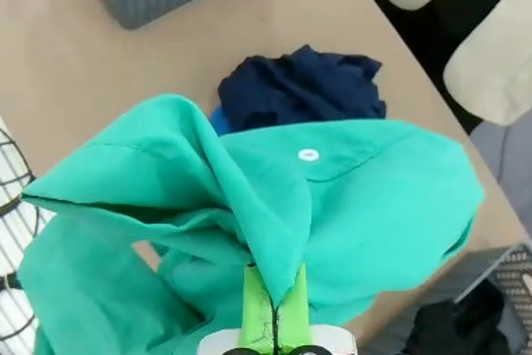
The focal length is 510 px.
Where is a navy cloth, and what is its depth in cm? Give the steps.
Pixel: (306, 87)
Edges: (220, 93), (371, 79)
Size in pixels = sqrt((371 - 220)^2 + (93 - 79)^2) = 152 px
Actual size ≈ 20.4 cm
Depth = focal length * actual size / size in pixels = 510 * 20.4 / 152 = 68.4 cm
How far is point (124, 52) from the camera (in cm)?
69.8
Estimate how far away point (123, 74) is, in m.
0.693
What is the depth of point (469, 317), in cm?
72.7
